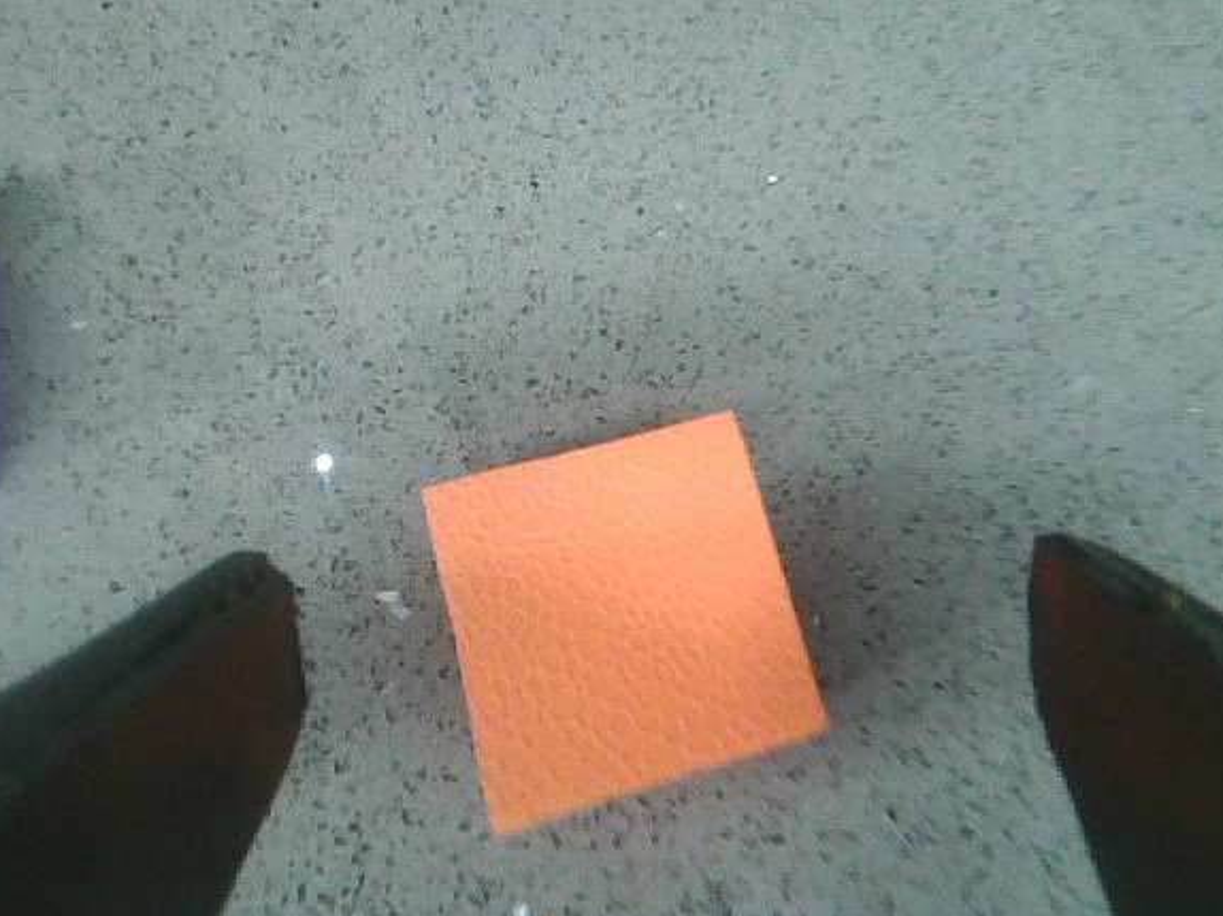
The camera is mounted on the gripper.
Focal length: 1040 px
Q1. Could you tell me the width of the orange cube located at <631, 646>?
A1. 58 mm

